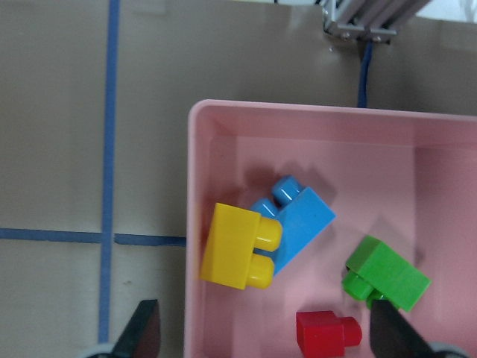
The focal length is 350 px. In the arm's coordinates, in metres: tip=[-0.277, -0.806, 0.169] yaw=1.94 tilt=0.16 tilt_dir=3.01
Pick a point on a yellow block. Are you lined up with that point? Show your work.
Yellow block: pixel (239, 230)
Where the gripper would land: (245, 256)
Error right in the image ≈ -0.005 m
Error up in the image ≈ 0.021 m
Image right, in the arm's axes = (cos(yaw), sin(yaw)) = (cos(1.94), sin(1.94)) = (-0.361, 0.933)
Image up, in the arm's axes = (-sin(yaw), cos(yaw)) = (-0.933, -0.361)
Move = error right × image right + error up × image up = -0.005 × (-0.361, 0.933) + 0.021 × (-0.933, -0.361) = (-0.018, -0.012) m
Target = tip + move = (-0.277, -0.806) + (-0.018, -0.012) = (-0.295, -0.818) m
Length of the move = √((-0.018)² + (-0.012)²) = 0.022 m
Lined up (within 0.02 m)? 0.022 ≥ 0.02, so no
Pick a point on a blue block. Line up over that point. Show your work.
Blue block: pixel (302, 212)
Where the gripper would land: (245, 256)
Error right in the image ≈ 0.054 m
Error up in the image ≈ 0.033 m
Image right, in the arm's axes = (cos(yaw), sin(yaw)) = (cos(1.94), sin(1.94)) = (-0.361, 0.933)
Image up, in the arm's axes = (-sin(yaw), cos(yaw)) = (-0.933, -0.361)
Move = error right × image right + error up × image up = 0.054 × (-0.361, 0.933) + 0.033 × (-0.933, -0.361) = (-0.050, 0.038) m
Target = tip + move = (-0.277, -0.806) + (-0.050, 0.038) = (-0.327, -0.768) m
Length of the move = √((-0.050)² + 0.038²) = 0.063 m
Already lined up (within 0.02 m)? 0.063 ≥ 0.02, so no
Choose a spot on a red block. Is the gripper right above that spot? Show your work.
Red block: pixel (323, 333)
Where the gripper would land: (245, 256)
Error right in the image ≈ 0.073 m
Error up in the image ≈ -0.078 m
Image right, in the arm's axes = (cos(yaw), sin(yaw)) = (cos(1.94), sin(1.94)) = (-0.361, 0.933)
Image up, in the arm's axes = (-sin(yaw), cos(yaw)) = (-0.933, -0.361)
Move = error right × image right + error up × image up = 0.073 × (-0.361, 0.933) + (-0.078) × (-0.933, -0.361) = (0.046, 0.096) m
Target = tip + move = (-0.277, -0.806) + (0.046, 0.096) = (-0.231, -0.710) m
Length of the move = √(0.046² + 0.096²) = 0.106 m
Lined up (within 0.02 m)? 0.106 ≥ 0.02, so no
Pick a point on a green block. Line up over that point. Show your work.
Green block: pixel (380, 274)
Where the gripper would land: (245, 256)
Error right in the image ≈ 0.125 m
Error up in the image ≈ -0.025 m
Image right, in the arm's axes = (cos(yaw), sin(yaw)) = (cos(1.94), sin(1.94)) = (-0.361, 0.933)
Image up, in the arm's axes = (-sin(yaw), cos(yaw)) = (-0.933, -0.361)
Move = error right × image right + error up × image up = 0.125 × (-0.361, 0.933) + (-0.025) × (-0.933, -0.361) = (-0.022, 0.126) m
Target = tip + move = (-0.277, -0.806) + (-0.022, 0.126) = (-0.299, -0.680) m
Length of the move = √((-0.022)² + 0.126²) = 0.128 m
Already lined up (within 0.02 m)? 0.128 ≥ 0.02, so no
